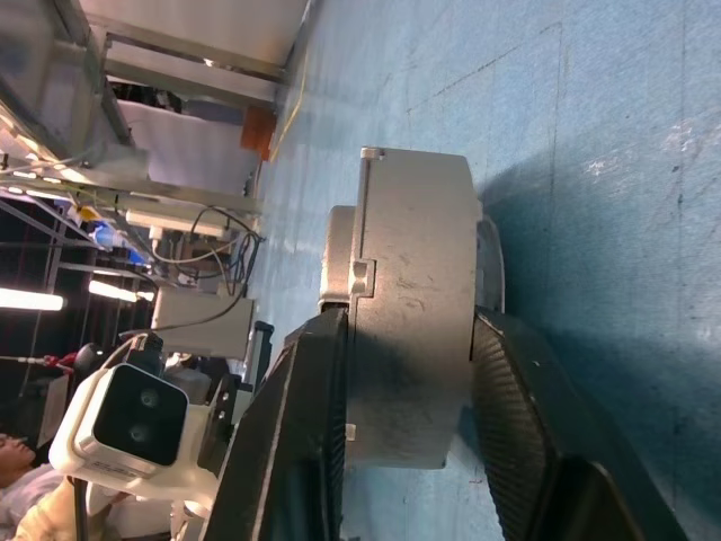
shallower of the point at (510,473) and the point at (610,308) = the point at (510,473)
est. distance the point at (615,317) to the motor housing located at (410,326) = 4.6cm
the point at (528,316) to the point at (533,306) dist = 0.3cm
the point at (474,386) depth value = 9.0cm
